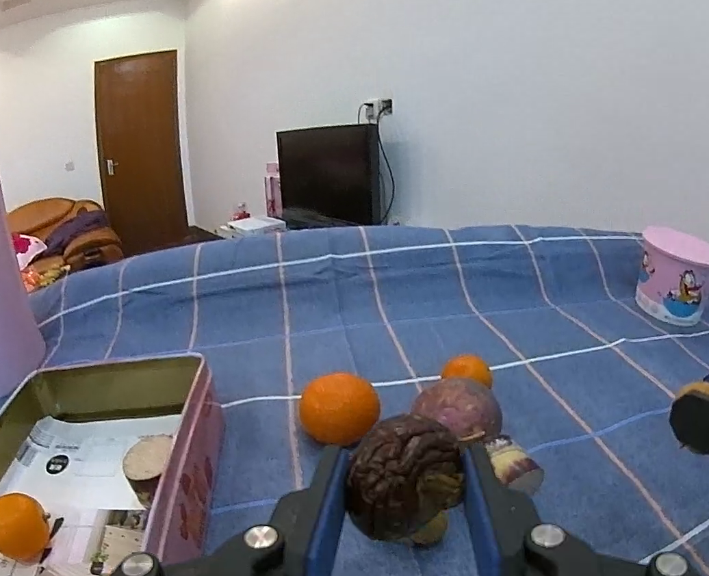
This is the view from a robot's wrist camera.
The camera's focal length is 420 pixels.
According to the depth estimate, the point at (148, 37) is 3.33 m from the camera.
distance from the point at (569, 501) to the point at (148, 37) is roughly 4.74 m
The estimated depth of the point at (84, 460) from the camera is 0.21 m.
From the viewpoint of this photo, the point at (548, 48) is 1.03 m away.
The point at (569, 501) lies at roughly 0.17 m from the camera.
